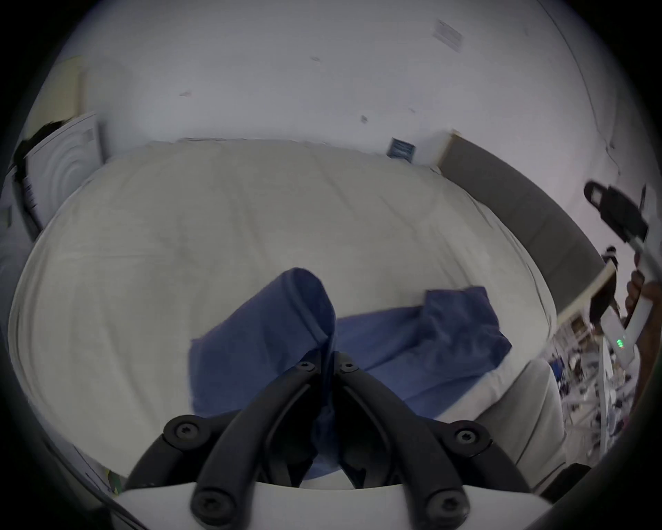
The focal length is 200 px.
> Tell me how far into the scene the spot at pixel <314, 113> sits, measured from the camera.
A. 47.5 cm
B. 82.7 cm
B
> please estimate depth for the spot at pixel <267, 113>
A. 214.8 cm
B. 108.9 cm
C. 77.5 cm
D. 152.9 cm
C
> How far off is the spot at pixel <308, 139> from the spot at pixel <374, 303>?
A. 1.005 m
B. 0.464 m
A
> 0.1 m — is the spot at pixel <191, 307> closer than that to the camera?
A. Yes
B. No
B
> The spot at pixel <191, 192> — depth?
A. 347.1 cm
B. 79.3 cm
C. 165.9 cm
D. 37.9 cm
D
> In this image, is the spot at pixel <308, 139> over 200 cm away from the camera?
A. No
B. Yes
A
